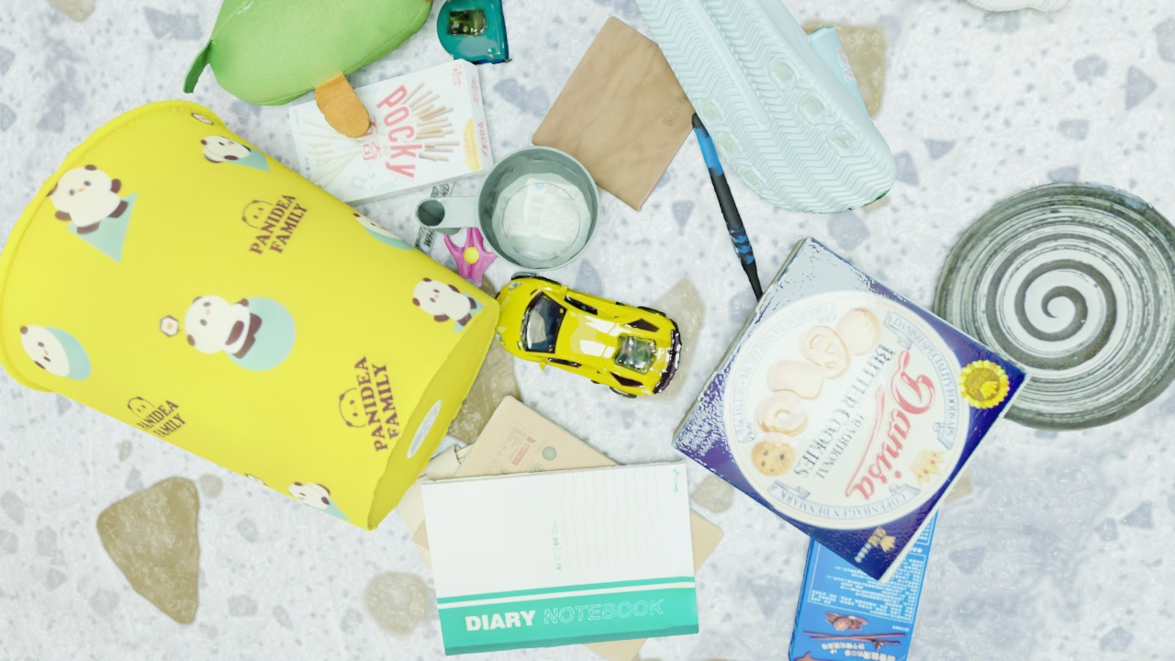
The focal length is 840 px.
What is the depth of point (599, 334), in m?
0.635
